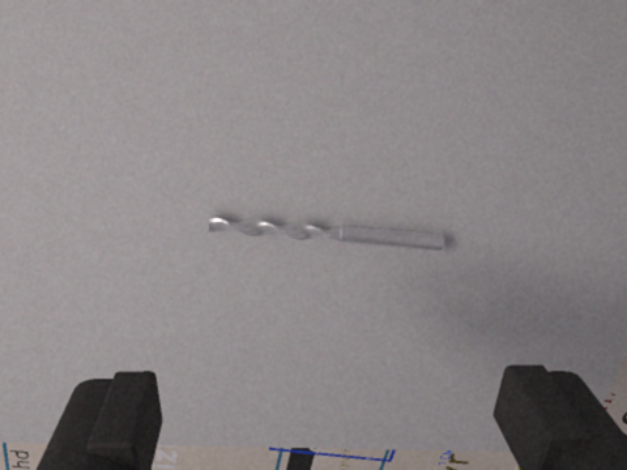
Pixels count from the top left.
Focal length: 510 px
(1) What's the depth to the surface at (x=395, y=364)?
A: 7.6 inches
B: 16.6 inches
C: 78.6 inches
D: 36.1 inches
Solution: A
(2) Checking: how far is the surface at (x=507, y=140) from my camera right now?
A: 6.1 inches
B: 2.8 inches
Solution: A
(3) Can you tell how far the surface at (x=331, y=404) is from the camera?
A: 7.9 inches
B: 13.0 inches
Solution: A
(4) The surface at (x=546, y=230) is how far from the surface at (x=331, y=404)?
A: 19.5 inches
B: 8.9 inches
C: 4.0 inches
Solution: C
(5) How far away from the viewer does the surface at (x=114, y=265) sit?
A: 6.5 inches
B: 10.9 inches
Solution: A
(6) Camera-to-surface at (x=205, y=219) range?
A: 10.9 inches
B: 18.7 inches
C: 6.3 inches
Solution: C
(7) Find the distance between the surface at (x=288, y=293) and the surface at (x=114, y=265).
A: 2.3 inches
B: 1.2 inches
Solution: A
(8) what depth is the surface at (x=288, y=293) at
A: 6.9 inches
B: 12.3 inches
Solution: A
